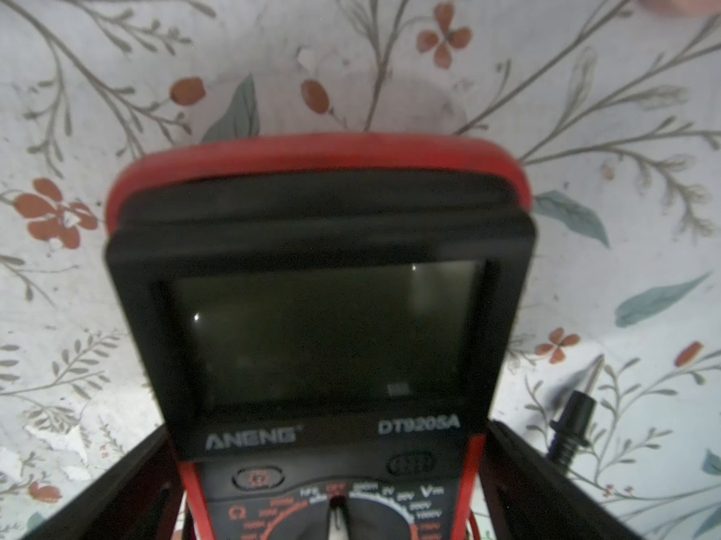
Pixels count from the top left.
point [205, 77] z-depth:
7.0 centimetres
estimated depth of point [350, 111]:
7.8 centimetres
point [203, 501] depth (from camera):
7.9 centimetres
distance camera to point [160, 452]:
7.9 centimetres
